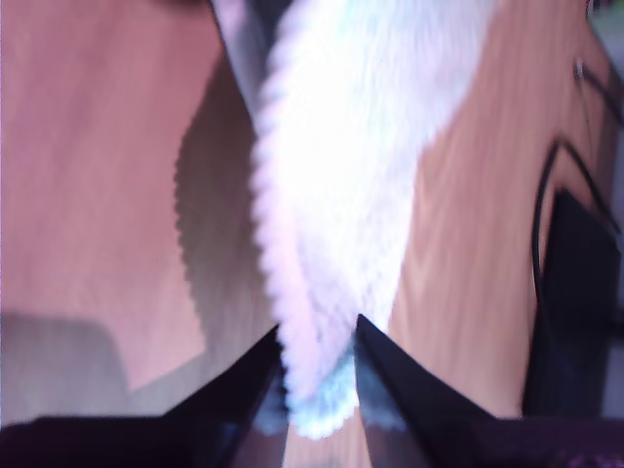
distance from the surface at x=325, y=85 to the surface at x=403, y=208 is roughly 6.6 cm
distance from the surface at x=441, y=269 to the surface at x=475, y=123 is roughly 8.6 cm
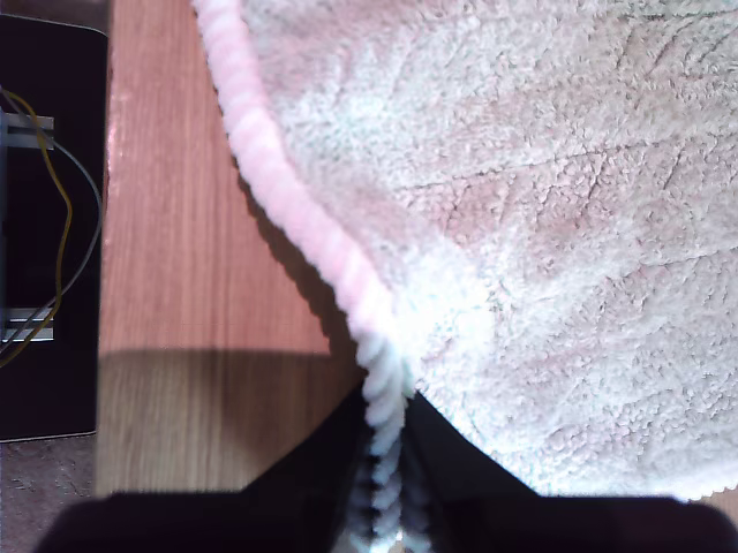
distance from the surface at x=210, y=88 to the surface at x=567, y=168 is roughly 10.2 cm
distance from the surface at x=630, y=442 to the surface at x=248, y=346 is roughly 12.2 cm
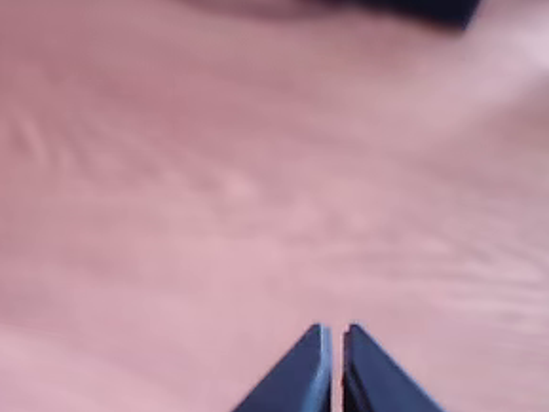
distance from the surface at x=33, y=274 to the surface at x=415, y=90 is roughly 22.1 cm
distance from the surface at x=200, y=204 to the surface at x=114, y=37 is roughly 14.0 cm
